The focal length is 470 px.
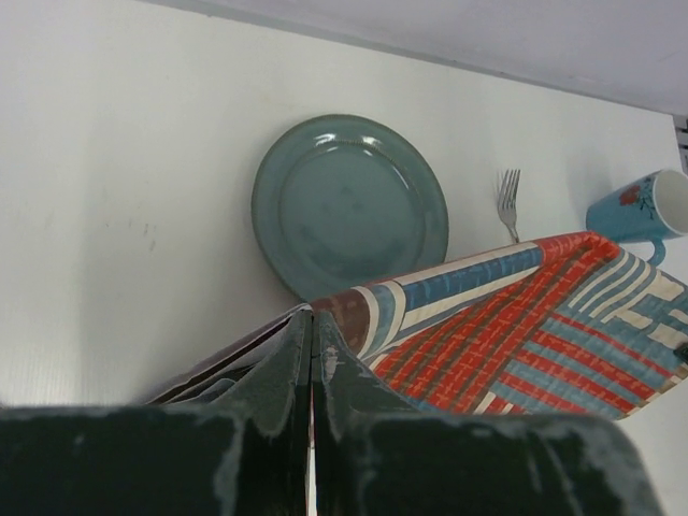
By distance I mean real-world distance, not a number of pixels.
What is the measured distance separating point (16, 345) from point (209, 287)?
16.2 cm

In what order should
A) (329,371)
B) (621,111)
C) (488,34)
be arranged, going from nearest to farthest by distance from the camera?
(329,371) < (488,34) < (621,111)

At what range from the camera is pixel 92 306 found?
0.390 m

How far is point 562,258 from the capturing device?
1.038 ft

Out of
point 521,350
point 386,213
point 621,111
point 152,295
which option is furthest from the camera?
point 621,111

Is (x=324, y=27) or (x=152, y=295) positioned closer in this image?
(x=152, y=295)

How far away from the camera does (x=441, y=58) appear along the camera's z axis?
0.600 m

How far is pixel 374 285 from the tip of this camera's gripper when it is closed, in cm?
4.5

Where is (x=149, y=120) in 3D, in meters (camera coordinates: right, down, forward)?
(-0.188, -0.133, 0.439)

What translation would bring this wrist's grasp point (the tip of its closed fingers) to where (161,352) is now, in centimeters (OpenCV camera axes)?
(-15.3, 6.5, 25.6)

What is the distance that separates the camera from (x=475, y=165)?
0.586 meters

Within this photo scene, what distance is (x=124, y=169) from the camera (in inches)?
16.59

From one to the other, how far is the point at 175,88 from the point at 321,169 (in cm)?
16.8

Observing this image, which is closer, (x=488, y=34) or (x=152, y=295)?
(x=152, y=295)

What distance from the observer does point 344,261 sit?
483 mm

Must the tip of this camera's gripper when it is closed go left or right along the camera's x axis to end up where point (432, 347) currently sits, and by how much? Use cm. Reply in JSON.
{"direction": "right", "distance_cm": 7.4}

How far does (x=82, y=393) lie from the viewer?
1.228 feet

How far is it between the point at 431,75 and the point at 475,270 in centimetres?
42.6

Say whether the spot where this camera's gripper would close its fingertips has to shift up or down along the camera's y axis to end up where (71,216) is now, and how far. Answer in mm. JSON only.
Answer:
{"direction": "up", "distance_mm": 56}

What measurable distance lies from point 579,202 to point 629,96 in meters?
0.212

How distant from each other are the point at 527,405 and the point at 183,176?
1.229ft

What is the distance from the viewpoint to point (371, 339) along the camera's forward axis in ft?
0.586

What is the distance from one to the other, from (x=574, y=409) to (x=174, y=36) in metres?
0.515

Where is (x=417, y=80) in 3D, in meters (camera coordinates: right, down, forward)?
(0.090, -0.219, 0.578)

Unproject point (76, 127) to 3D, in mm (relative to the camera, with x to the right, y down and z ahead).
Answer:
(-246, -120, 412)

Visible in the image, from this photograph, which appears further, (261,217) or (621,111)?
(621,111)

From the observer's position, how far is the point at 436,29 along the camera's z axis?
0.552 m
